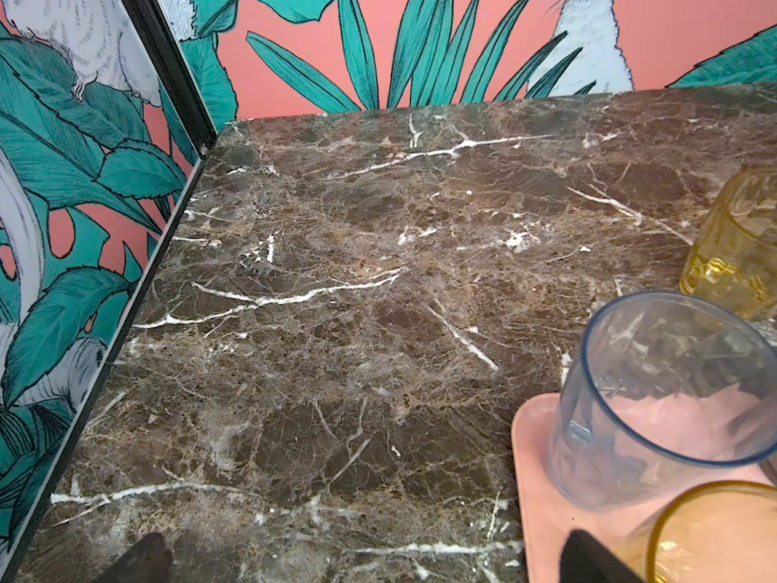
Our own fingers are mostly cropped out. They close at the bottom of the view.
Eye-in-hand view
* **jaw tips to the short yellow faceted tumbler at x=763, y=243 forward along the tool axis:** 21 centimeters.
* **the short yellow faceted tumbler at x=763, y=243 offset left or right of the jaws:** 28 centimeters to the right.
